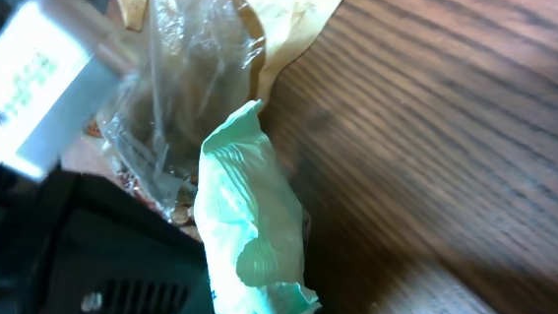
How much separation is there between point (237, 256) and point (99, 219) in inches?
2.41

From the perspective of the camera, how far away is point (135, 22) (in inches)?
5.92

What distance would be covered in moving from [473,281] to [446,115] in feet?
0.161

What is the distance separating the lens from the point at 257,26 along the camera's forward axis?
0.127 m

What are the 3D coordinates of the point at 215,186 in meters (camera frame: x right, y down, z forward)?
(-0.017, 0.008, 0.086)

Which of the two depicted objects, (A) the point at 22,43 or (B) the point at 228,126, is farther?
(B) the point at 228,126

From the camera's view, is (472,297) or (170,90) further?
(170,90)

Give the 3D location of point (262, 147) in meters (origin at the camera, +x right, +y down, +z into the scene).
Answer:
(-0.005, -0.003, 0.099)

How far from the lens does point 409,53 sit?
10.6 centimetres

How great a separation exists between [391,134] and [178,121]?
0.099m

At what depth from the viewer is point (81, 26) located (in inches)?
2.89

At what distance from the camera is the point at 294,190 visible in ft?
0.469

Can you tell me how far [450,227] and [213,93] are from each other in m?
0.107

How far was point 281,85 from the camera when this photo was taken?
0.483ft

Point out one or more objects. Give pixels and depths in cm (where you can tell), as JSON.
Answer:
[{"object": "crumpled mint-green packet", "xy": [249, 236], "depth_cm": 7.8}, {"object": "blurred white label", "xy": [19, 94], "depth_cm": 7.4}, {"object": "brown wood-grain bench", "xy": [447, 134], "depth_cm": 9.8}, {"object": "black housing", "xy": [84, 281], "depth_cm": 9.5}, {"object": "clear plastic bag", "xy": [176, 75]}]

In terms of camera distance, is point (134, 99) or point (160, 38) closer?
point (160, 38)

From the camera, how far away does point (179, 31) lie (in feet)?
0.462

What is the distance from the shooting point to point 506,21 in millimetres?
87
